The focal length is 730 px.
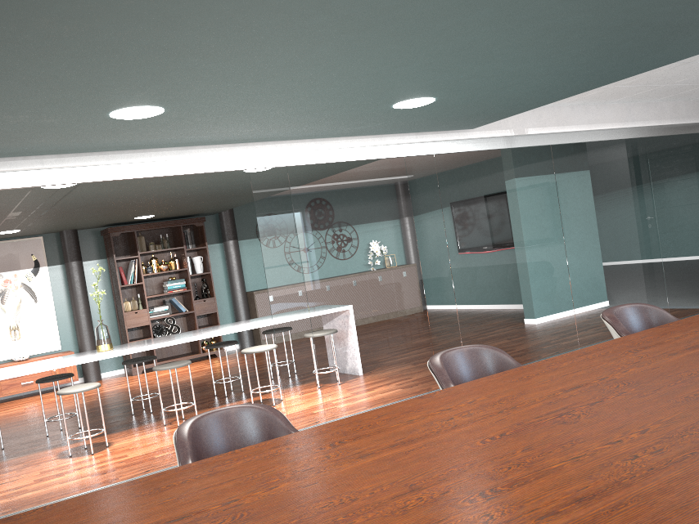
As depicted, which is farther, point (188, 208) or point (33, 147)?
point (188, 208)

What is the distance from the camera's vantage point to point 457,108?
15.0ft

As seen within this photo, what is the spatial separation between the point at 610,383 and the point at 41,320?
869 centimetres

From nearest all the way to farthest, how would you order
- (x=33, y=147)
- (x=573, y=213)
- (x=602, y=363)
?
(x=602, y=363)
(x=33, y=147)
(x=573, y=213)

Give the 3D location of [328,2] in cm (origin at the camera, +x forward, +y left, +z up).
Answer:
(226, 6, 81)

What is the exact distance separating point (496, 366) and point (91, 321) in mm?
7690

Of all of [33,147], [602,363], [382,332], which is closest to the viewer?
[602,363]

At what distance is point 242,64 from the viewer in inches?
111

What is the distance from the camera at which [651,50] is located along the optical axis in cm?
369

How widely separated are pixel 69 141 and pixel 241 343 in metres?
7.15

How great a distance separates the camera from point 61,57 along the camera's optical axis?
241cm

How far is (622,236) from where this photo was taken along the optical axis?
262 inches

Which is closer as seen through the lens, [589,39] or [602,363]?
[602,363]

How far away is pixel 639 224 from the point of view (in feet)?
22.2

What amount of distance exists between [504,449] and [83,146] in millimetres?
3063

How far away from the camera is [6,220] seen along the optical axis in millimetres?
7212

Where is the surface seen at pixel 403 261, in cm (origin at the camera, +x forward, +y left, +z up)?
(541, -40, 1)

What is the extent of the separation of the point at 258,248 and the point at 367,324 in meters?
6.16

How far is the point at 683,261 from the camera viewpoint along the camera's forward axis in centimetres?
707

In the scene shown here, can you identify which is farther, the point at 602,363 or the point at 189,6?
the point at 602,363

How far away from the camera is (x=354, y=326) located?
516 cm

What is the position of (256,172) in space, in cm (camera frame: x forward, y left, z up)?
(486, 62, 60)

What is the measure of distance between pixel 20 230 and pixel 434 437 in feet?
25.3
